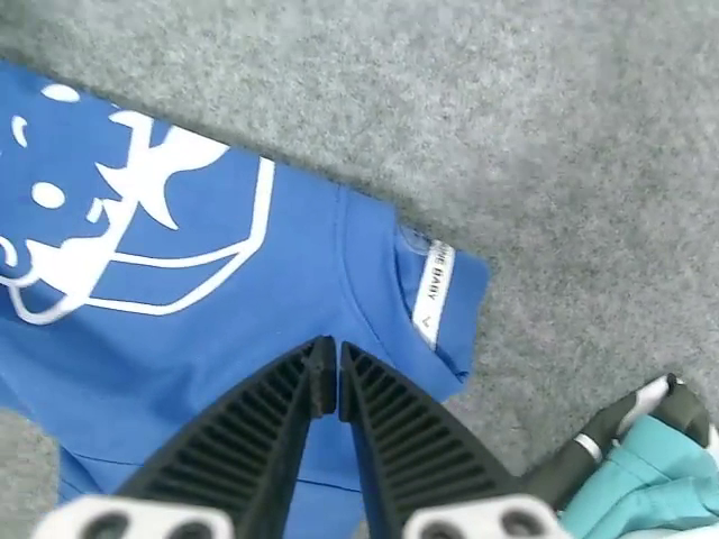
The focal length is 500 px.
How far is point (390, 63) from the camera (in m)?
0.21
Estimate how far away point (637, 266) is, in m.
0.24
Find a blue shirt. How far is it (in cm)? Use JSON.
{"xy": [171, 258], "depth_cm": 21.0}
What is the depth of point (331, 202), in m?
0.21
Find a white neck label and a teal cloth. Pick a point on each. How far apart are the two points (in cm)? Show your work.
White neck label: pixel (435, 281), depth ≈ 20.8 cm
Teal cloth: pixel (657, 482), depth ≈ 21.7 cm
Difference across the image ≈ 12.9 cm
Depth difference = 21.7 − 20.8 = 0.9 cm
Distance = √(difference across the image² + depth difference²) = √(12.9² + 0.9²) = 12.9 cm
